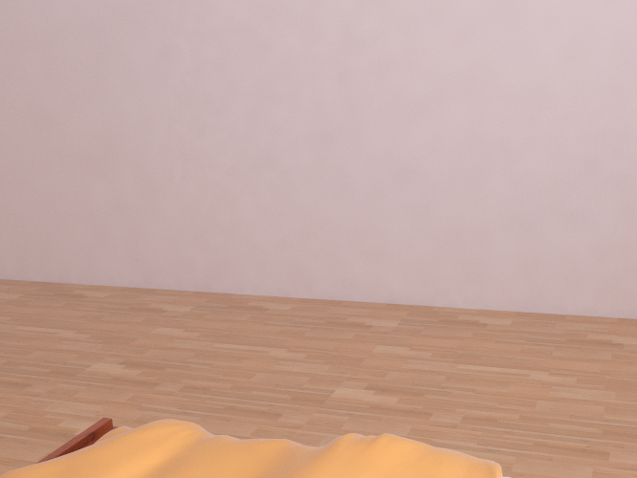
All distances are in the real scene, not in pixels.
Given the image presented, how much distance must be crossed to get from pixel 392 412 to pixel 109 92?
6.21 ft

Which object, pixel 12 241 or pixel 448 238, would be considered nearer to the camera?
pixel 448 238

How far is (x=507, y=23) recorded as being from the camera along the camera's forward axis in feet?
9.15

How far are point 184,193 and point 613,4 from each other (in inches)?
67.1

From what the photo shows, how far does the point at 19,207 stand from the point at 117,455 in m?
2.66

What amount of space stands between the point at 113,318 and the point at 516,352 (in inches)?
57.9

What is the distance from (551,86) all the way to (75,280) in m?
2.12

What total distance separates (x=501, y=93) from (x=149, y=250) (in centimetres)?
155

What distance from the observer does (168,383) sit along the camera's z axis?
246 centimetres

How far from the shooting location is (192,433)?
1373 mm

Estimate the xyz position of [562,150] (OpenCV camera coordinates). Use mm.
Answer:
(806, -291, 2808)

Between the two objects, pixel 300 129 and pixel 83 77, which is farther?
pixel 83 77

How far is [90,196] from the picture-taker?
3.54 m

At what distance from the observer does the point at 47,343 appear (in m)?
2.88

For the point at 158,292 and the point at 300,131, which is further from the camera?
the point at 158,292

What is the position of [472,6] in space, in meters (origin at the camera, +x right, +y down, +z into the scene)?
(0.50, -0.76, 2.82)

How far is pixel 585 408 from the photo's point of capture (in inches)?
84.5

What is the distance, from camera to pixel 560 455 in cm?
190

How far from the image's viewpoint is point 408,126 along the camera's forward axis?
2981 millimetres

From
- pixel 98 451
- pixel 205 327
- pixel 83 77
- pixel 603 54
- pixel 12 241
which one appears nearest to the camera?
pixel 98 451

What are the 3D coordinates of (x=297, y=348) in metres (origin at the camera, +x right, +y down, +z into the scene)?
(-0.07, 0.35, 2.71)

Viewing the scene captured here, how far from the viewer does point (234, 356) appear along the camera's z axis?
8.75ft

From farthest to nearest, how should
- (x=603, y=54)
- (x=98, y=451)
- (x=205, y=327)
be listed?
(x=205, y=327) → (x=603, y=54) → (x=98, y=451)
